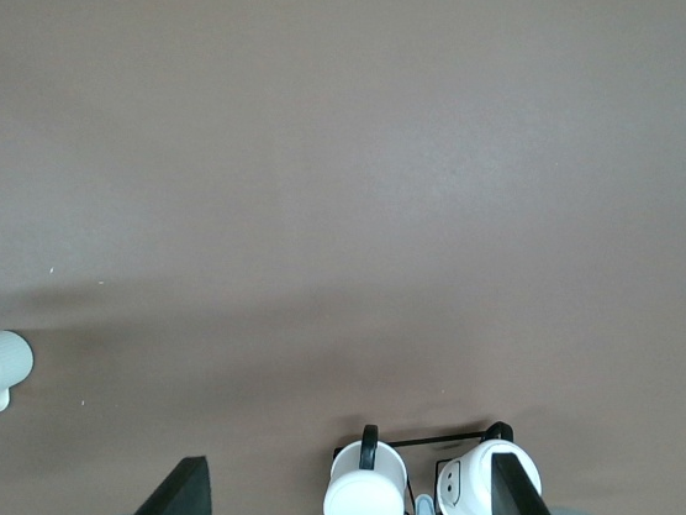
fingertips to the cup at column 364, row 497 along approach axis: 32 centimetres
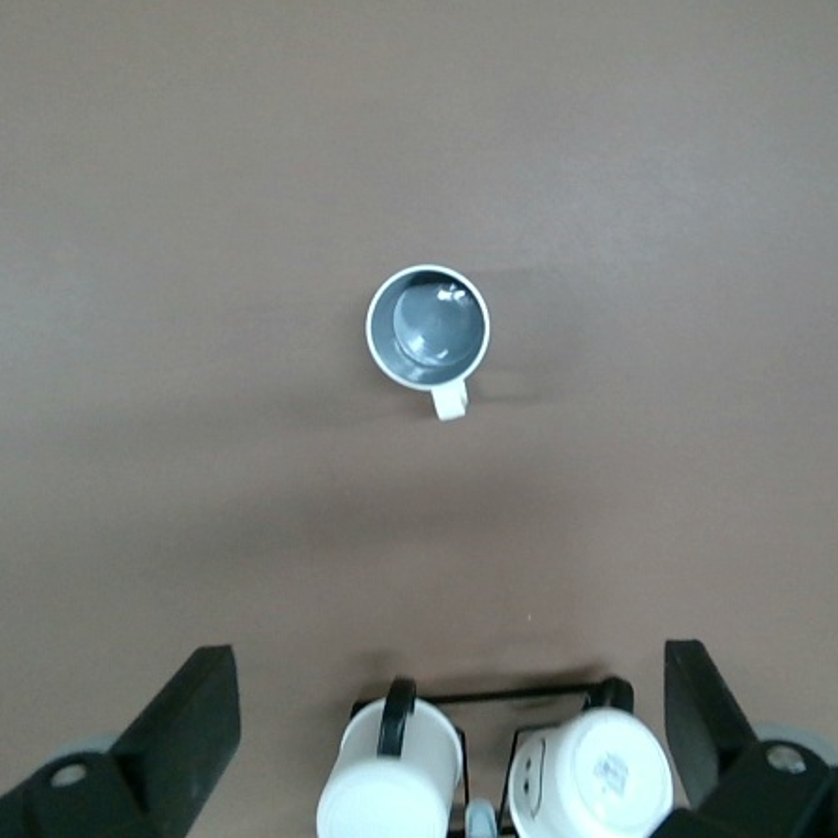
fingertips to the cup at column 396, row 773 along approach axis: 28 centimetres
